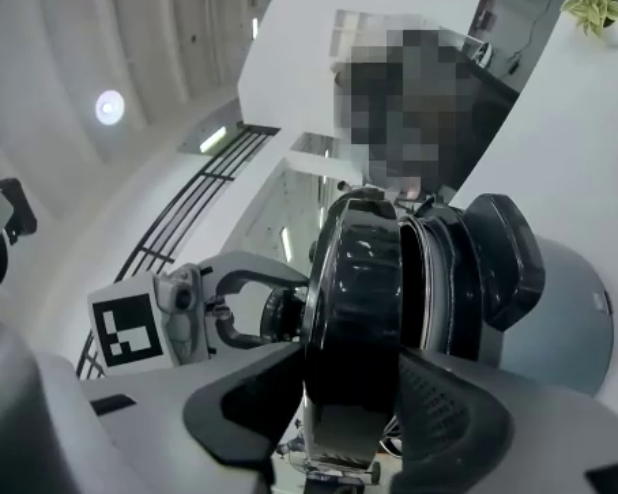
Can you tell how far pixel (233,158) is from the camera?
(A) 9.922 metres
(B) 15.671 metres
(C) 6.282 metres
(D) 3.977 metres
D
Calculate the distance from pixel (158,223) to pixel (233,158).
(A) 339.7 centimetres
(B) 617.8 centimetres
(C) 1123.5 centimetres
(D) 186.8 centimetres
D
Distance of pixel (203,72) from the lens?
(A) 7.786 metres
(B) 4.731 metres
B
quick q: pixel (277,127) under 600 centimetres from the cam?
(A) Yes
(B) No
A
